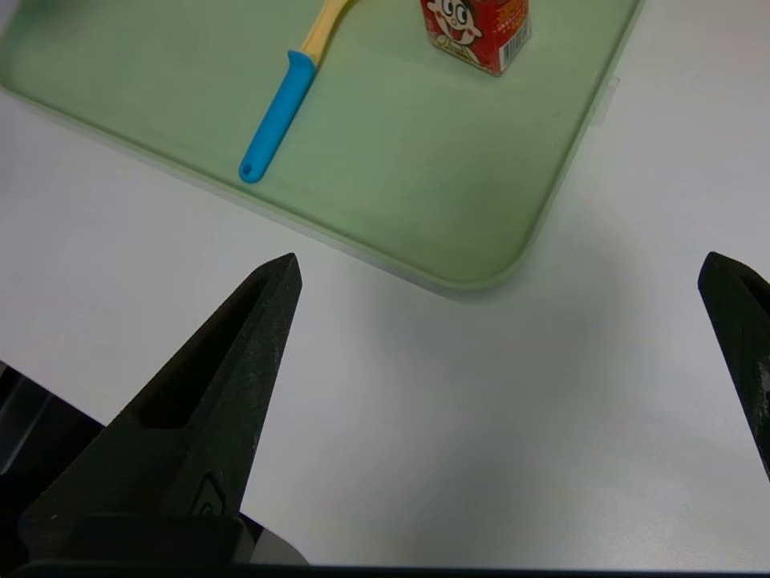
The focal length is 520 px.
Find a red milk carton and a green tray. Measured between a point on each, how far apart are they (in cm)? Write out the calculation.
Red milk carton: at (479, 29), depth ≈ 25.1 cm
Green tray: at (422, 157), depth ≈ 27.8 cm
Gap across the image ≈ 6.3 cm
Depth gap = 27.8 - 25.1 = 2.7 cm
Distance = √(gap across the image² + depth gap²) = √(6.3² + 2.7²) = 6.9 cm
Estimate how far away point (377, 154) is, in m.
0.28
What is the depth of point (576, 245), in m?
0.26
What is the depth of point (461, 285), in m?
0.26
